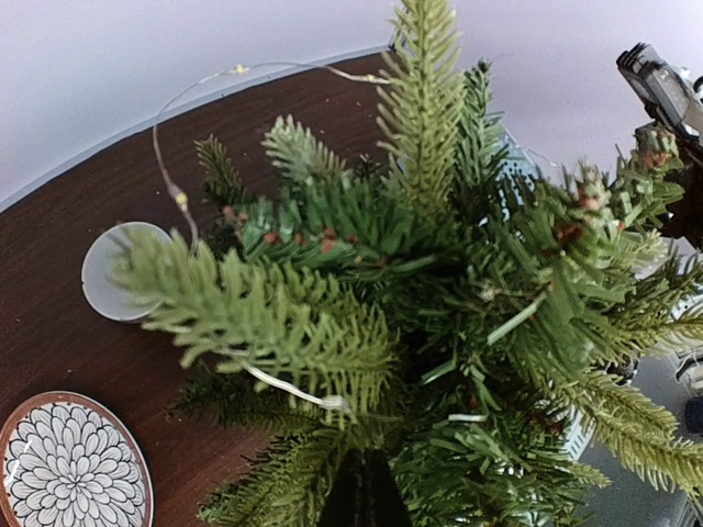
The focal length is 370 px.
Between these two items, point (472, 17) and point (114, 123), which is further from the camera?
point (472, 17)

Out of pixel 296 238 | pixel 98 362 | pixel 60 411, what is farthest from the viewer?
pixel 98 362

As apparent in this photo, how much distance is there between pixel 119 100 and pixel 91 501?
55.0 cm

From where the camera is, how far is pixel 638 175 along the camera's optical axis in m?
0.078

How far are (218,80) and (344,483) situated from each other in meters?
0.670

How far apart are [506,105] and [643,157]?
0.742 metres

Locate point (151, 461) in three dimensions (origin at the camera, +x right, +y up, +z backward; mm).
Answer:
(-231, -205, -326)

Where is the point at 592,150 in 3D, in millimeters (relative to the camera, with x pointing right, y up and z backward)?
(456, 245, -606)

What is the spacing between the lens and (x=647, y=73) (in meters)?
0.150

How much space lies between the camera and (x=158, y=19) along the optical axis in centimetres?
38.1

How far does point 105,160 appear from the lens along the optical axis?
1.491ft

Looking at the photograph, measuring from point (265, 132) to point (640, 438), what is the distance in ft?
1.948

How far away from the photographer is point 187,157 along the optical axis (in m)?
0.493

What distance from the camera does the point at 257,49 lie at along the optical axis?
56.0 cm

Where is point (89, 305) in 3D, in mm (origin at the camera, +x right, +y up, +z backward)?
(-336, -38, -371)

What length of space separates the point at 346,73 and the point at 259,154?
296 millimetres

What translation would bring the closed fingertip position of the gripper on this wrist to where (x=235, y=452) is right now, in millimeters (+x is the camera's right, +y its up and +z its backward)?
(-140, -142, -266)

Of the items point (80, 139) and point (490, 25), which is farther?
point (490, 25)

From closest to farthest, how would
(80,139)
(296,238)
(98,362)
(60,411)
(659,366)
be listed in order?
(296,238) < (60,411) < (98,362) < (80,139) < (659,366)

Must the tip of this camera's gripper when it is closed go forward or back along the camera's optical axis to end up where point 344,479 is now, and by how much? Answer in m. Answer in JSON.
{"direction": "back", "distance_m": 0.017}

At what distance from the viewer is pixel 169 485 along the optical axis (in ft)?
1.054

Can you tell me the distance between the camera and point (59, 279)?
0.370m

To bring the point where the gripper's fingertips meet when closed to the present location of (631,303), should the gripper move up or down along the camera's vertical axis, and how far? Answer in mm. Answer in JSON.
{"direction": "up", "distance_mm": 44}

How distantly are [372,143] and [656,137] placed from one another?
0.567m

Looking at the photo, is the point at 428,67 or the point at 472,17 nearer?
the point at 428,67

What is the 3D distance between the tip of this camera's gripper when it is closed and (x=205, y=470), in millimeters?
341

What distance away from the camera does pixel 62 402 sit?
0.295 metres
